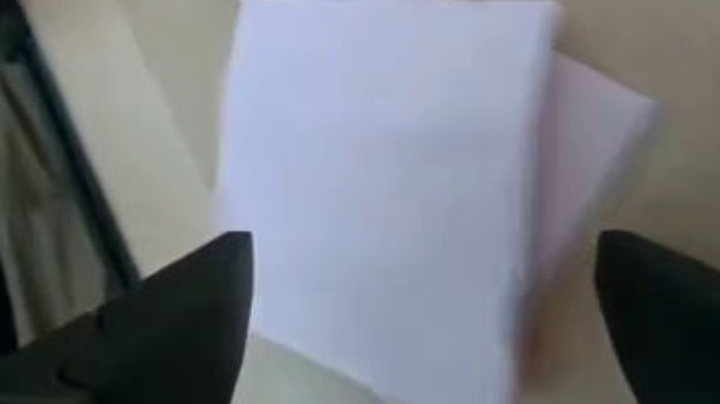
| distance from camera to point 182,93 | 6.7 inches |
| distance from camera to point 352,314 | 5.5 inches |
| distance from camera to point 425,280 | 5.0 inches |
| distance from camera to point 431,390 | 5.1 inches |
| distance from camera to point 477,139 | 4.5 inches |
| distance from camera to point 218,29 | 6.2 inches |
